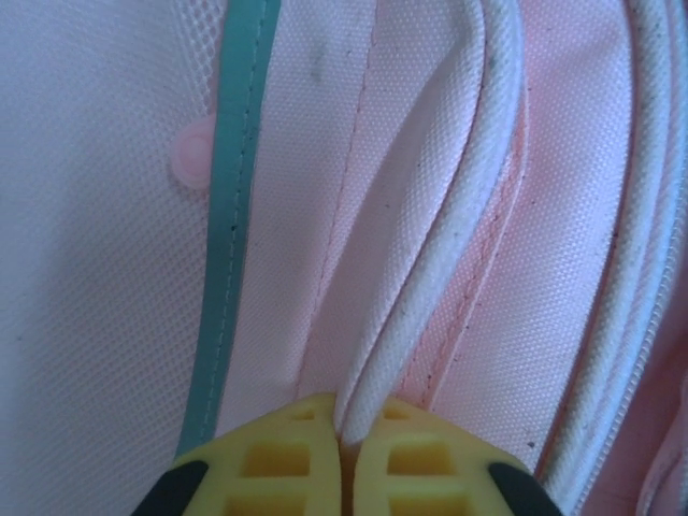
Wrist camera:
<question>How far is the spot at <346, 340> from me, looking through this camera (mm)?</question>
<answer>90 mm</answer>
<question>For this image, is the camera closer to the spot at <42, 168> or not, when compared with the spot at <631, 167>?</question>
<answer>nope</answer>
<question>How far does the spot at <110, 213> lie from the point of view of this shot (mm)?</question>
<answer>102 mm</answer>
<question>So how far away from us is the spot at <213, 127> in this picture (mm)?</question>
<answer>96 mm</answer>
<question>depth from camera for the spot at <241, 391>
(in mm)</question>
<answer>106 mm</answer>
